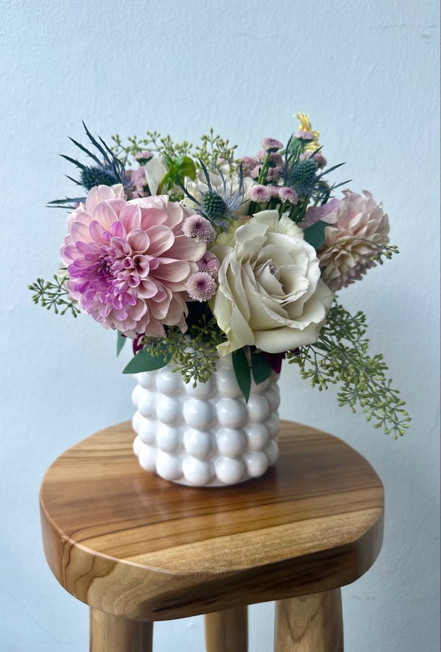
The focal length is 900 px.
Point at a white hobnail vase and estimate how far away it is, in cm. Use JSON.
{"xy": [205, 426], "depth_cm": 79.2}
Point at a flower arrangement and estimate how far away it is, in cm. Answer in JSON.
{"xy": [224, 262], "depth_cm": 70.4}
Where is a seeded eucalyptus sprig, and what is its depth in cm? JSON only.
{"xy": [353, 371], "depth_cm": 74.4}
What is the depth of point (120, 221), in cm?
69.6
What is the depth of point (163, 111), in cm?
104.8
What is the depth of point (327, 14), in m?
1.046
